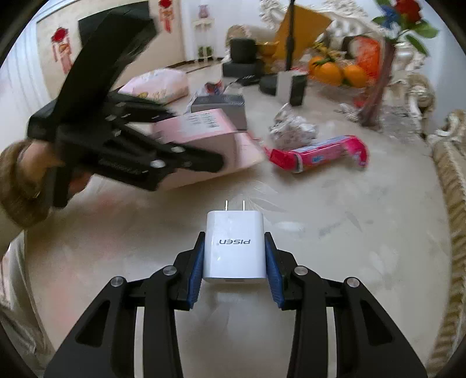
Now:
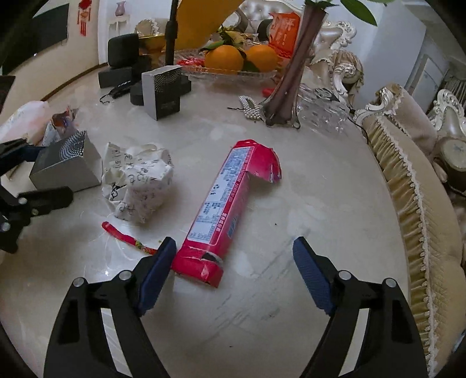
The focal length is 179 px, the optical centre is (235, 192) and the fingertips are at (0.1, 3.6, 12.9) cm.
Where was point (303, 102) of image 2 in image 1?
[384, 114]
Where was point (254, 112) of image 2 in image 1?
[352, 116]
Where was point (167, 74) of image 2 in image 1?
[300, 77]
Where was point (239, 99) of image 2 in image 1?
[341, 104]
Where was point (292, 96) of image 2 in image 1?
[377, 108]
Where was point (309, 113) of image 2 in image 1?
[388, 123]
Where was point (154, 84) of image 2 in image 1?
[291, 82]
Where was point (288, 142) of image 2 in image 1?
[374, 141]
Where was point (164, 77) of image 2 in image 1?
[298, 79]
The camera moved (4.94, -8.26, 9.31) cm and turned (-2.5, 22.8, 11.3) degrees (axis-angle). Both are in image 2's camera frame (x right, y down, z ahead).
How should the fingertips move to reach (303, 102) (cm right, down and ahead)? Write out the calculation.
Same point in image 1: (384, 114)
Lens distortion: too large to triangulate
Estimated depth ≈ 27.0 cm
Right of the camera ≈ 11.9 cm
Down from the camera ≈ -15.9 cm
Offset = (right, down, depth) - fingertips = (11.9, -15.9, 27.0) - (0.1, 3.6, 12.9) = (11.8, -19.5, 14.1) cm
Is that point where the fingertips would close? no
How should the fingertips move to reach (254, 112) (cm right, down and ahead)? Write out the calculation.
Same point in image 1: (352, 116)
Lens distortion: too large to triangulate
Estimated depth ≈ 25.2 cm
Right of the camera ≈ 2.9 cm
Down from the camera ≈ -12.1 cm
Offset = (right, down, depth) - fingertips = (2.9, -12.1, 25.2) - (0.1, 3.6, 12.9) = (2.8, -15.7, 12.3) cm
Is that point where the fingertips would close? no
